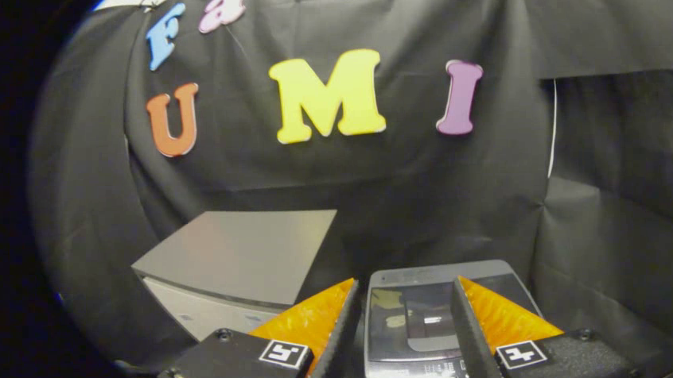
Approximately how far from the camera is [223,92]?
76.7cm

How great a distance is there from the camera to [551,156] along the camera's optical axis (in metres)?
0.654

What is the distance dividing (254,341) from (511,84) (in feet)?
2.986

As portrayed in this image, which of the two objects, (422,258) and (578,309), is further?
(422,258)

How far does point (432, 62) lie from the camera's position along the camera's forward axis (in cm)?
66.7

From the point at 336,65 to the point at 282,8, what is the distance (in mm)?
340

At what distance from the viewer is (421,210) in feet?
2.799

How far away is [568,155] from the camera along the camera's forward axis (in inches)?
22.61

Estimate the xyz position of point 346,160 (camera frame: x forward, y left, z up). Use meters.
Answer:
(0.813, -0.030, 0.105)

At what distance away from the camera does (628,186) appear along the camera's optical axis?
0.326 metres

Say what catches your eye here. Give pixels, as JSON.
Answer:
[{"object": "lid", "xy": [429, 314]}, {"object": "washing machine", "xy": [436, 350]}]

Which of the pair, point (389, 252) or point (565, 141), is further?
point (389, 252)

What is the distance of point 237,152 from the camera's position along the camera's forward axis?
833mm

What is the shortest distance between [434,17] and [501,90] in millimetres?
365

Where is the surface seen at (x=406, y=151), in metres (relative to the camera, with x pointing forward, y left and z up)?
(0.781, -0.217, 0.138)

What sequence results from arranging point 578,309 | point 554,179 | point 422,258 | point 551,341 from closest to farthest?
point 551,341 < point 578,309 < point 554,179 < point 422,258

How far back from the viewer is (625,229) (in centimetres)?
32.9

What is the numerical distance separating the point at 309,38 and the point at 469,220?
0.914 metres
